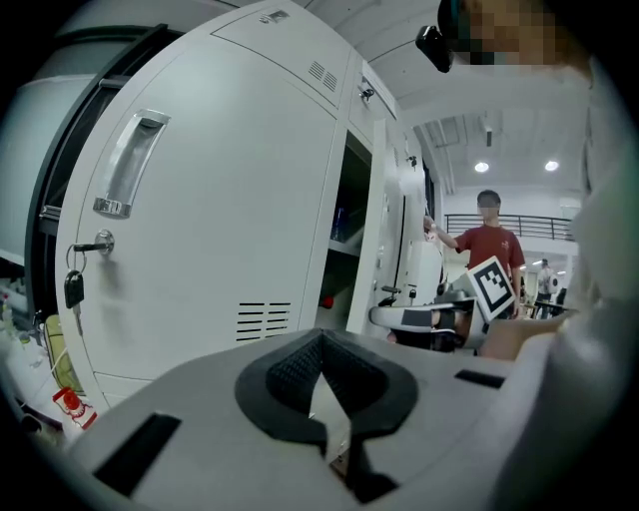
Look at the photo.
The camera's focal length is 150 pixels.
how far the surface at (201, 349) from the surface at (443, 218)
775.8 centimetres

Find a closed locker door and give the pixel.
(211, 221)

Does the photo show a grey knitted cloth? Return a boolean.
false

depth from camera for the surface at (416, 148)
59.7 centimetres

